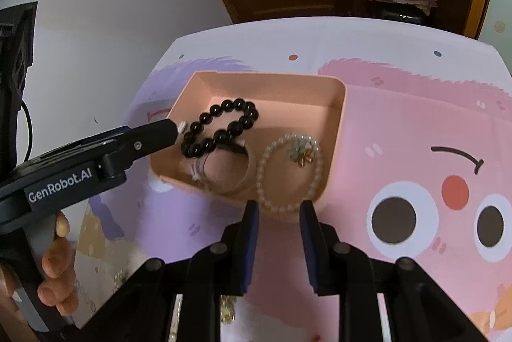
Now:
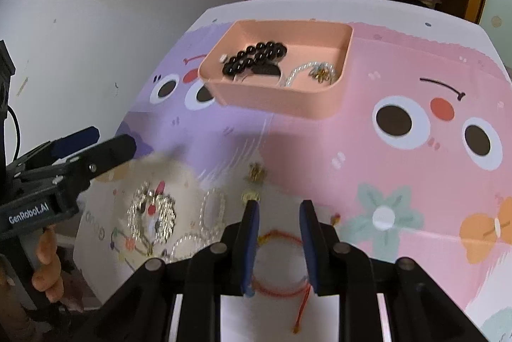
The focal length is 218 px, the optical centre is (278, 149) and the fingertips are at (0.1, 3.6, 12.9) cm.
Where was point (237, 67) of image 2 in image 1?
[195, 150]
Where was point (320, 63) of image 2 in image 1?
[301, 138]
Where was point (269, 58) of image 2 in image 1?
[234, 135]
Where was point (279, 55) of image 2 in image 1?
[247, 127]
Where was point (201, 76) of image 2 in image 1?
[152, 167]
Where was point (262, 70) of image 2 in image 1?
[226, 151]
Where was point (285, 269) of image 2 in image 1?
out of view
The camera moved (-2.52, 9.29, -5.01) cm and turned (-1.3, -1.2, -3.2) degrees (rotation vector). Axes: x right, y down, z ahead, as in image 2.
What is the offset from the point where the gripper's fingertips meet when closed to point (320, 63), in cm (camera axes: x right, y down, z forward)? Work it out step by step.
Same point in image 1: (301, 138)
Lens distortion: too large to triangulate
Depth ~ 25.7 cm
Right of the camera ~ 5.3 cm
Down from the camera ~ -10.9 cm
From the fingertips = (right, down, depth) - fingertips = (5.3, -10.9, 25.7) - (0.1, 3.6, 12.9) = (5.2, -14.5, 12.8) cm
Between the fingers? no
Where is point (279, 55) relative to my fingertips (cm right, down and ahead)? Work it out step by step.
Same point in image 1: (247, 127)
Lens distortion: too large to triangulate
Depth ~ 26.1 cm
Right of the camera ~ 0.1 cm
Down from the camera ~ -12.1 cm
From the fingertips = (right, down, depth) - fingertips = (0.1, -12.1, 26.1) - (0.1, 3.6, 12.9) = (0.0, -15.7, 13.2) cm
Between the fingers? no
